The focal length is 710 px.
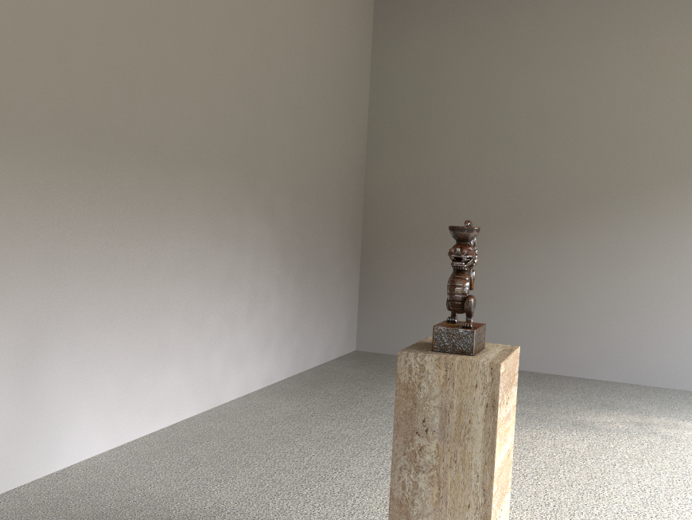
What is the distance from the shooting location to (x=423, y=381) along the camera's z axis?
1.94 metres

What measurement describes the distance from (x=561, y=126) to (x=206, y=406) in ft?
10.5

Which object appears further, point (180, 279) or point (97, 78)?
point (180, 279)

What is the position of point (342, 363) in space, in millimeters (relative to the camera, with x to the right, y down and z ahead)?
(-25, 768, 5241)

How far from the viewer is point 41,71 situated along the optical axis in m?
2.64

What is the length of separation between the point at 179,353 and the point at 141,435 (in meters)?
0.44

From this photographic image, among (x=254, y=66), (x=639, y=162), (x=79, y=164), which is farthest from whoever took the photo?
(x=639, y=162)

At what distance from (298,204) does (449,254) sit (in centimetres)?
277

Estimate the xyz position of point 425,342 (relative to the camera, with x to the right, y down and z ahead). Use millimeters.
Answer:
(245, 250, 2148)

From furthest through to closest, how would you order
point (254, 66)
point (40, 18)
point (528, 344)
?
point (528, 344), point (254, 66), point (40, 18)

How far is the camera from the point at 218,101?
3718 millimetres

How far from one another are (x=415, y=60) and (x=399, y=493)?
4.22 meters

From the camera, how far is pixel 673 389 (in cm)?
486

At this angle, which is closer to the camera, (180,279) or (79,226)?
(79,226)

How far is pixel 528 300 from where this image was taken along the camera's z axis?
5.26 metres

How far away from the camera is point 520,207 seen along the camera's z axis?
17.3 ft

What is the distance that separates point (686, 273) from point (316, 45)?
2.99 metres

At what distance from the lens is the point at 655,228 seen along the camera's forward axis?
4.91 m

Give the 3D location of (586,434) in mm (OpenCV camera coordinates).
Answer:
(1269, 918, 3681)

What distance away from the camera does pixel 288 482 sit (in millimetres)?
2832

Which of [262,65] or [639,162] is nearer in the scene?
[262,65]

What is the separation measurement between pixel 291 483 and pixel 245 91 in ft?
7.15

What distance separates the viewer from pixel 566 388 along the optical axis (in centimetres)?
476
